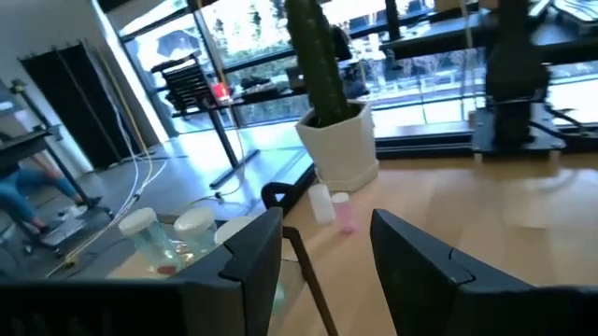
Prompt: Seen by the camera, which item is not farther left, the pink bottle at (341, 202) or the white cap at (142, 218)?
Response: the pink bottle

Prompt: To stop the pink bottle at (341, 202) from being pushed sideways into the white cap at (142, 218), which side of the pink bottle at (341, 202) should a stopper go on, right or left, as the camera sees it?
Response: left

